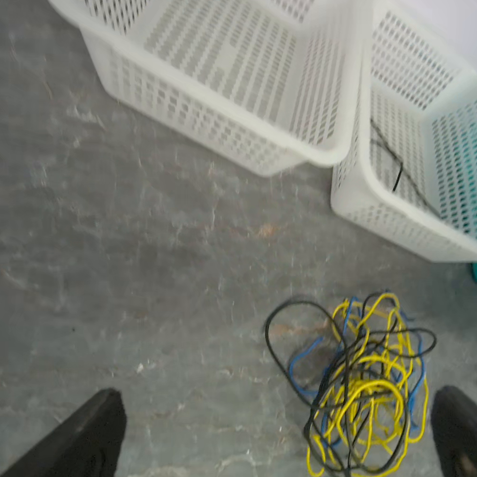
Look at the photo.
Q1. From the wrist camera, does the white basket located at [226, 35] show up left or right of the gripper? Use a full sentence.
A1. In the photo, the white basket located at [226, 35] is found to the left of the gripper.

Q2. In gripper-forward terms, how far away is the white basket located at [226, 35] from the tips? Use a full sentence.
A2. Looking down the gripper's axis, the fingertips are behind the white basket located at [226, 35] by 42.2 centimeters.

